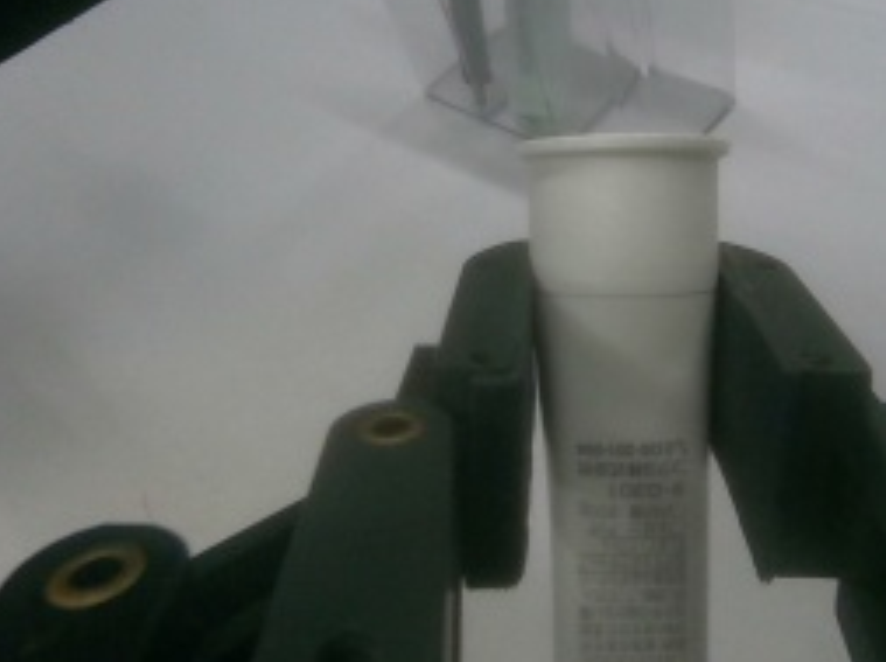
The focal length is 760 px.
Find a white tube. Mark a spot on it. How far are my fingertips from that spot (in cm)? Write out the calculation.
Where the fingertips would meet: pixel (612, 296), depth ~ 11.2 cm
White tube: pixel (621, 236), depth ~ 7.6 cm
Forward = object depth - fingertip depth = 7.6 - 11.2 = -3.6 cm
Right of the fingertips ~ -0.2 cm
Down from the fingertips ~ -0.8 cm
Distance = sqrt(forward**2 + right**2 + down**2) = sqrt((-3.6)**2 + (-0.2)**2 + (-0.8)**2) = 3.7 cm
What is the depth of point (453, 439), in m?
0.067
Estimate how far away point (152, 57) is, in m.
0.413
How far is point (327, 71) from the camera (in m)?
0.367
